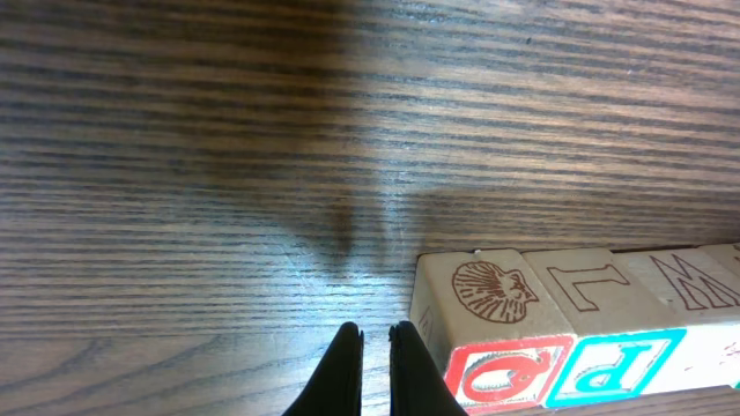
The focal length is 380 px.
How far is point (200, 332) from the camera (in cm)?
10.9
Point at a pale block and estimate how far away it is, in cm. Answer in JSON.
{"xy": [695, 287], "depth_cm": 10.1}
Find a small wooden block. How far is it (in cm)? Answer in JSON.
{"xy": [491, 324], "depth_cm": 8.4}
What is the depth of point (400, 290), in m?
0.110
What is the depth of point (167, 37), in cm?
6.6
